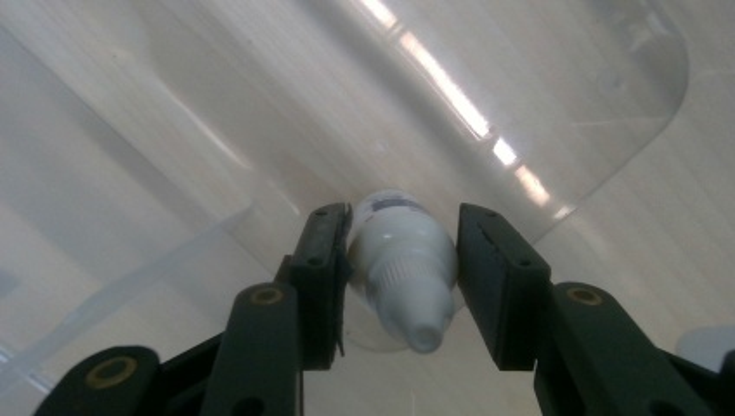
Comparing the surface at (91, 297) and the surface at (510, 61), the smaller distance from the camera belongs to the surface at (510, 61).
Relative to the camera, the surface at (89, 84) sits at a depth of 14.4 centimetres.
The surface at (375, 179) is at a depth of 15.2 centimetres.
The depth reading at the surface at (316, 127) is 14.7 centimetres.
